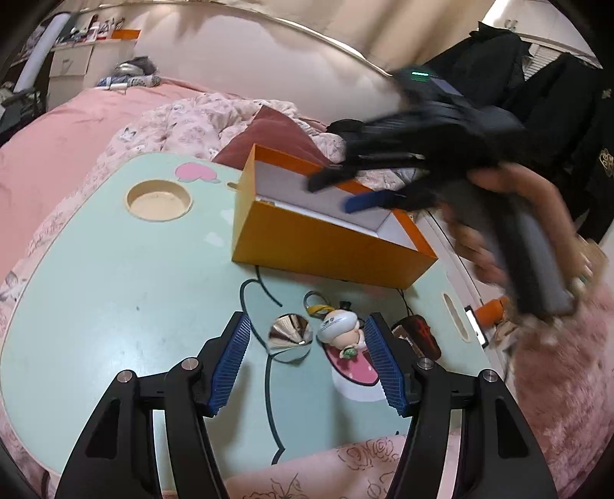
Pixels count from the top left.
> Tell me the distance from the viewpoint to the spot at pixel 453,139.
That's 10.2 cm.
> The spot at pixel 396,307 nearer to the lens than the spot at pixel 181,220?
no
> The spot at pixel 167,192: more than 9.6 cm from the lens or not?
yes
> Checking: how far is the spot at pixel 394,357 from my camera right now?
8.0 cm or so.
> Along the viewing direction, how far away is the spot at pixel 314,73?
Approximately 102.4 cm.
